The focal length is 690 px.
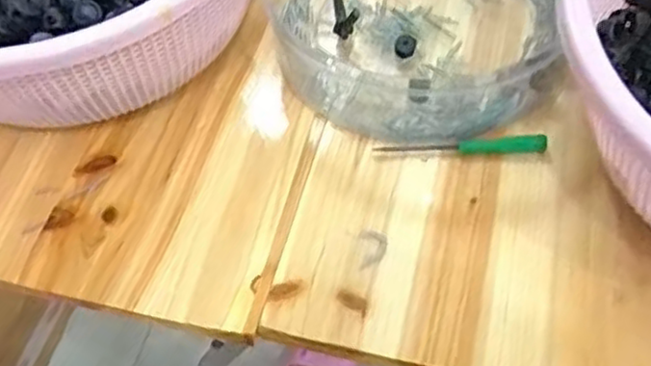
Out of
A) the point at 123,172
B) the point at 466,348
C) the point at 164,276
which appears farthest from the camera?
the point at 123,172

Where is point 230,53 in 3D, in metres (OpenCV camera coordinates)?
(-0.064, -0.088, 0.471)

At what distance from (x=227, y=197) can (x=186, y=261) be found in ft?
0.151

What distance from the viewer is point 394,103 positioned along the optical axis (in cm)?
42.0

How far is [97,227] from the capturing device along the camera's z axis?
39.8 cm

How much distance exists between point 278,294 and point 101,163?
0.476 ft

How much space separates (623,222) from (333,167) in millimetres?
162

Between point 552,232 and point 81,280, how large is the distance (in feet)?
0.841

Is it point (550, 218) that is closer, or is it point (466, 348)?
point (466, 348)

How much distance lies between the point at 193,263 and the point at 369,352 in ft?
0.358

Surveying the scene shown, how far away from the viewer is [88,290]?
0.377 m

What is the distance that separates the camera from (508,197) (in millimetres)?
386

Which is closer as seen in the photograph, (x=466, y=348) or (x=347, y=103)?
(x=466, y=348)

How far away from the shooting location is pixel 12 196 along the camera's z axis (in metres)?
0.421

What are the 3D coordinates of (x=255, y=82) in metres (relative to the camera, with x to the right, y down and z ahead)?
(-0.046, -0.066, 0.456)

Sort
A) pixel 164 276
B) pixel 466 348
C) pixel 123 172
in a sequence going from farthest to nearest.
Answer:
pixel 123 172 → pixel 164 276 → pixel 466 348

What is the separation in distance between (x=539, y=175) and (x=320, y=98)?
14.1 cm

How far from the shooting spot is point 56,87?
0.376m

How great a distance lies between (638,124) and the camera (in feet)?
0.959

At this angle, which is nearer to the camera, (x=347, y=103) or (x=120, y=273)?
(x=120, y=273)

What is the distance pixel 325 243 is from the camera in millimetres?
380

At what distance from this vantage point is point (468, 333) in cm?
34.4

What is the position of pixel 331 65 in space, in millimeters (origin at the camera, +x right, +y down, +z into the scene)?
(4, -75, 445)
